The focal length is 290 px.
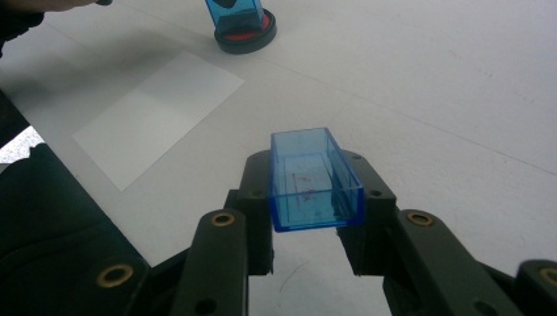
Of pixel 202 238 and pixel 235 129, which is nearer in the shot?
pixel 202 238

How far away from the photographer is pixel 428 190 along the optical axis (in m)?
0.184

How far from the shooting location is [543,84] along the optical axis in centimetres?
21.2

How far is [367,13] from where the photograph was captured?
303 millimetres

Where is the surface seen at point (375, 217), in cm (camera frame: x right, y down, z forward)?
(2.5, 1.6, 7.5)

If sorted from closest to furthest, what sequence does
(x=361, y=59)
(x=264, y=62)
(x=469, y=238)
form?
(x=469, y=238) < (x=361, y=59) < (x=264, y=62)

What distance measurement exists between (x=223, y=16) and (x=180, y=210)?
19.8 cm

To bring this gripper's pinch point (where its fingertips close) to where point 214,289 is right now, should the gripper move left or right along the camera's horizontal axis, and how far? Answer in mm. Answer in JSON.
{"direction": "left", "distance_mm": 20}

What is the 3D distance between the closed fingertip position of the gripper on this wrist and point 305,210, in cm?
3.6

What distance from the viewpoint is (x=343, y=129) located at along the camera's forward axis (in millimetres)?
224

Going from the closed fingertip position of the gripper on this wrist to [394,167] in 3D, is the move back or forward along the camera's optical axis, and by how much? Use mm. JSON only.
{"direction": "forward", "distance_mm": 85}

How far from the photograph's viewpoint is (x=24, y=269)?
0.202 meters

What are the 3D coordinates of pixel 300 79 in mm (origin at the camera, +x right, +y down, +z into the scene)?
(21, -72, 265)

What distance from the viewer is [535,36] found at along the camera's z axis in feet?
0.789

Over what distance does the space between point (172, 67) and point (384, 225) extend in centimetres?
30.1

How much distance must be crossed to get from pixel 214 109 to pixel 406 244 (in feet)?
0.744

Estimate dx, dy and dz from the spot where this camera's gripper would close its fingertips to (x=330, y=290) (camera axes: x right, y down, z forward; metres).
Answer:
(0.021, 0.069, 0.050)

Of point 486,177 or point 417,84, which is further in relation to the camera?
point 417,84

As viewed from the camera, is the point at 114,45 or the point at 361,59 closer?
the point at 361,59

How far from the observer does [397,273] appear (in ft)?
0.228

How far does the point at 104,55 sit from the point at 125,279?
38.4cm

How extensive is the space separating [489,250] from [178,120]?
0.251 m

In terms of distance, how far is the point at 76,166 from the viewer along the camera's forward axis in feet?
0.841

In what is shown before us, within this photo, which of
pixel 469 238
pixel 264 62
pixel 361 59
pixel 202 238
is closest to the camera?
pixel 202 238

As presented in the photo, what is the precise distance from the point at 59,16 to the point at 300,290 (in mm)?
538

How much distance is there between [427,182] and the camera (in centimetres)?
18.7

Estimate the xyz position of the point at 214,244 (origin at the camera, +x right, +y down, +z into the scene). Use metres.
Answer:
(-0.014, 0.019, 0.063)
